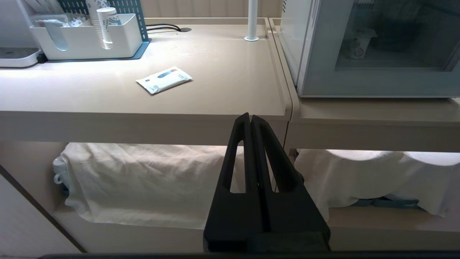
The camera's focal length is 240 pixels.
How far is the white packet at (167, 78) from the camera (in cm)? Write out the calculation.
True size ≈ 12.1 cm
Endpoints: (143, 87), (185, 72)
Size in the image = √((185 - 143)² + (87 - 72)²) = 45 px
Distance = focal length · true size / size in the image = 240 · 12.1 / 45 = 64.5 cm
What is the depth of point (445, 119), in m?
0.505
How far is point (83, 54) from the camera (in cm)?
74.2
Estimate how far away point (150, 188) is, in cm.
86.3
